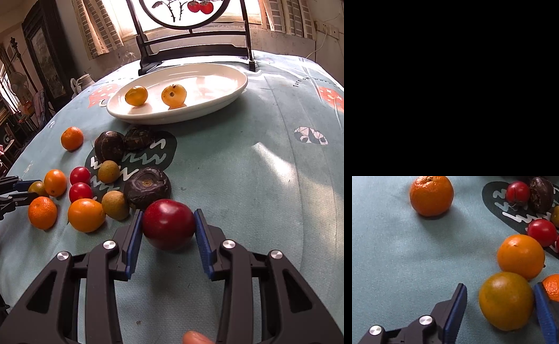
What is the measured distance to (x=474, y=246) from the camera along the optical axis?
16.0 centimetres

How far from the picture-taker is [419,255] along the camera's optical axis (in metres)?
0.15

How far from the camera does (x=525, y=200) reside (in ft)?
0.59

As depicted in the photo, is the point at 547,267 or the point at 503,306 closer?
the point at 503,306

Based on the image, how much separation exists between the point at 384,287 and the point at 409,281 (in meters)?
0.02

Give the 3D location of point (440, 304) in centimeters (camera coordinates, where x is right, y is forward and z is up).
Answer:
(-0.9, 9.9, -2.5)

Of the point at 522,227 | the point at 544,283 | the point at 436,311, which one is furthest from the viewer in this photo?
the point at 522,227

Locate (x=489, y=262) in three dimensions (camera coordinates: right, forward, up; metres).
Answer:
(0.030, 0.153, -0.002)

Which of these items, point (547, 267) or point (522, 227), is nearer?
point (547, 267)

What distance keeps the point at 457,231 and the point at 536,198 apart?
0.10 m

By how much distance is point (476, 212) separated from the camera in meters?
0.18

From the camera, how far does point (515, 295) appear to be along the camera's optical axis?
101mm

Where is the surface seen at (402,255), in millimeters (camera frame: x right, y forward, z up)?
(-47, 150, 3)

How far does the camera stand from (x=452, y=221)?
0.572 ft

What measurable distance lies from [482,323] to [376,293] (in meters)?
0.09

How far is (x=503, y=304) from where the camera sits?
0.332 feet

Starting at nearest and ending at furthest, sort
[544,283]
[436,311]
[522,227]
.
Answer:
1. [436,311]
2. [544,283]
3. [522,227]

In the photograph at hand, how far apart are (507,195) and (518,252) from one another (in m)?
0.10

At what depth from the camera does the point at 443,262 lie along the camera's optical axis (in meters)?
0.15

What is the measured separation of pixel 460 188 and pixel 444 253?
9.3cm

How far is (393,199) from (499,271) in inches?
5.38

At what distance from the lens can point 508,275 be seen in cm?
11.0

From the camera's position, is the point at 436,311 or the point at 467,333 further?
the point at 467,333
